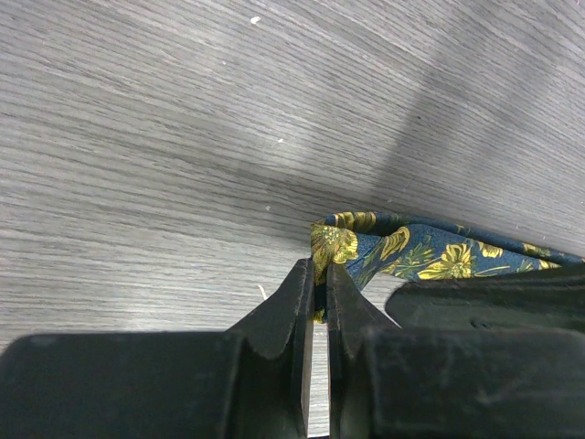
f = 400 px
Question: Estimate how far from the lens pixel x=340, y=288 is.
[A] 11.0cm
[B] 5.3cm
Answer: A

Question: Estimate how far from the lens pixel x=566, y=60 is.
[A] 20.0cm
[B] 11.9cm
Answer: A

Question: Estimate how far from the lens pixel x=7, y=59 is.
[A] 56.7cm
[B] 20.6cm
[C] 12.4cm
[D] 34.2cm
Answer: C

Question: Estimate how far from the lens pixel x=196, y=280 is.
[A] 6.1cm
[B] 12.4cm
[C] 8.7cm
[D] 17.7cm
Answer: D

Question: Estimate how far from the lens pixel x=257, y=195 is.
[A] 7.9cm
[B] 17.0cm
[C] 3.6cm
Answer: B

